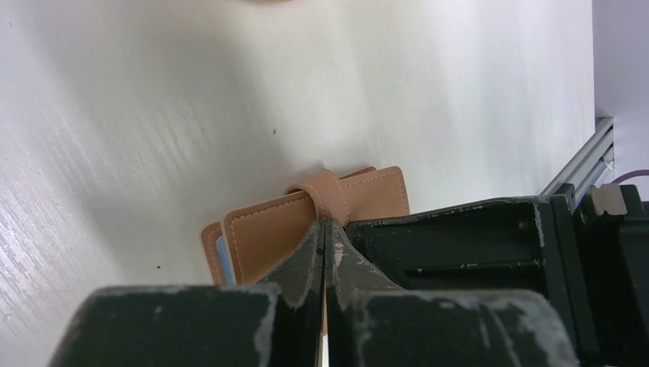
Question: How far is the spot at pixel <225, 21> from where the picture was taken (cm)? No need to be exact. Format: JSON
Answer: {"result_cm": 14}

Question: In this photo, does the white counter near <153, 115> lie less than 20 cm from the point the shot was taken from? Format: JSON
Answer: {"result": true}

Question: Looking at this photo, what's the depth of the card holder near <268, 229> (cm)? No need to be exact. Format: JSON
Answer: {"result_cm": 13}

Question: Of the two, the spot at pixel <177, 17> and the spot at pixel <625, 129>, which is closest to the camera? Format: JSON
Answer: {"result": "spot at pixel <177, 17>"}

